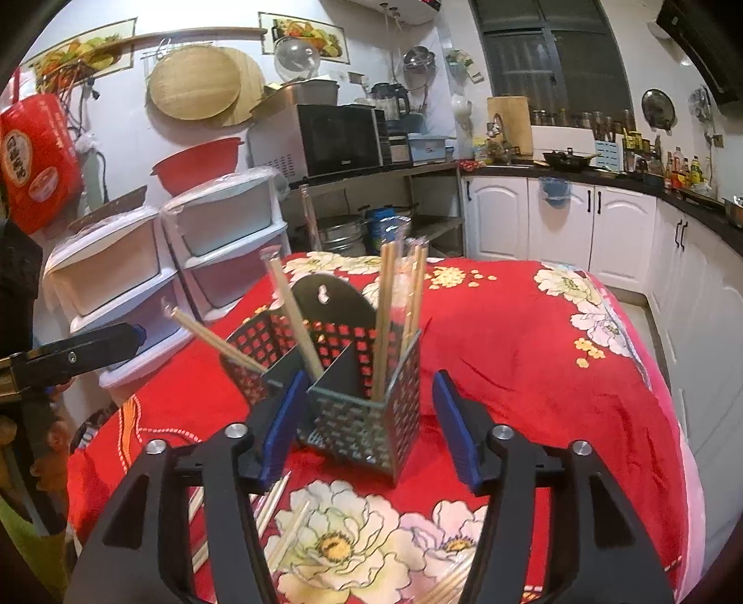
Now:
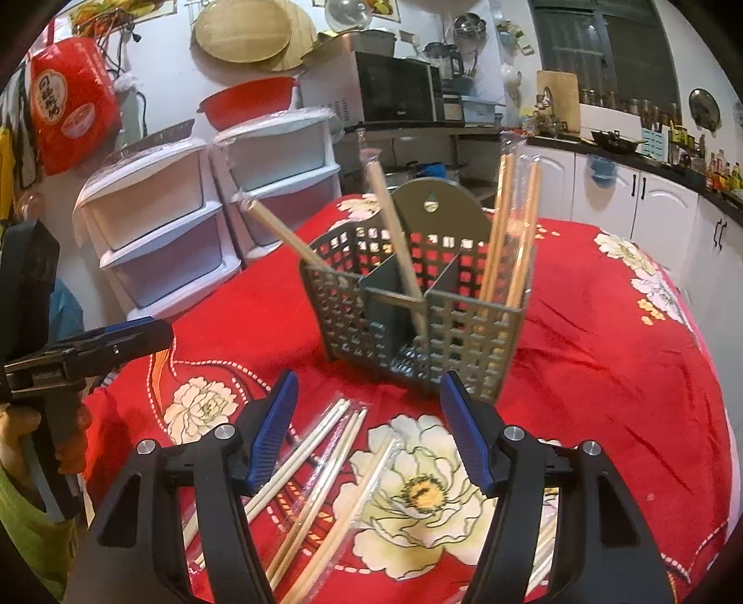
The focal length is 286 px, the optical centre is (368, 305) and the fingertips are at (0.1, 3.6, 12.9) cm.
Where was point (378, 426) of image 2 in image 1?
[298, 490]
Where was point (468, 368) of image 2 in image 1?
[362, 445]
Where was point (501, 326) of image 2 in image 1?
[374, 417]
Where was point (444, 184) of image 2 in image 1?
[332, 278]
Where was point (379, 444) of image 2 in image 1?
[297, 505]
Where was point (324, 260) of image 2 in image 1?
[241, 351]
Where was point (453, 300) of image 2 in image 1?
[331, 396]
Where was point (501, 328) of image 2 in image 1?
[374, 418]
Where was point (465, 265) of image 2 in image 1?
[361, 349]
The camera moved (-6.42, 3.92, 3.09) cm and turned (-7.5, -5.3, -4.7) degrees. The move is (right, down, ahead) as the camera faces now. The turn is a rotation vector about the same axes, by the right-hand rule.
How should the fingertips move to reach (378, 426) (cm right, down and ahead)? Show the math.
Match in image 1: (298, 490)
Lens distortion: too large to triangulate
Depth ≈ 21.5 cm
Right of the camera ≈ 0.8 cm
Down from the camera ≈ 9.8 cm
From the fingertips = (right, down, depth) − fingertips = (0.8, 9.8, 21.5) − (0.1, 3.6, 12.9) = (0.7, 6.2, 8.6) cm
Between the fingers? no
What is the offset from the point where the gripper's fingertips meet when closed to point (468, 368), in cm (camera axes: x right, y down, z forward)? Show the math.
Match in image 1: (362, 445)
Lens distortion: too large to triangulate
Depth ≈ 19.3 cm
Right of the camera ≈ 7.1 cm
Down from the camera ≈ 4.5 cm
From the fingertips = (right, down, depth) − fingertips = (7.1, 4.5, 19.3) − (0.1, 3.6, 12.9) = (7.0, 0.9, 6.4) cm
Between the fingers? no
